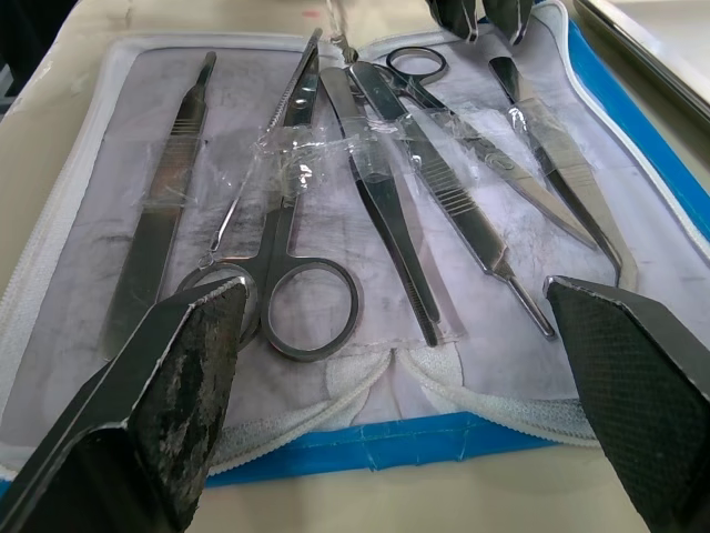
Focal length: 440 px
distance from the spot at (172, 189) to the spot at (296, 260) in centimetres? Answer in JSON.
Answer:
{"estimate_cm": 4}
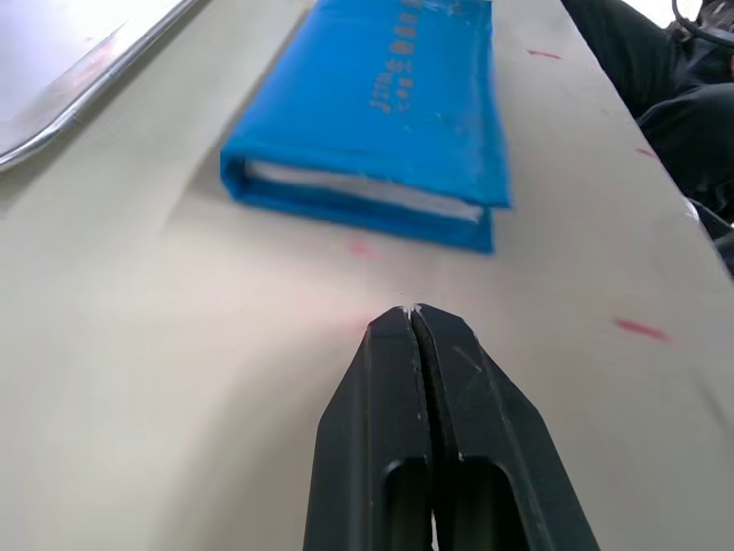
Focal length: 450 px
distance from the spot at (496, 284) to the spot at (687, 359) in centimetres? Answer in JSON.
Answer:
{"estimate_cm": 6}
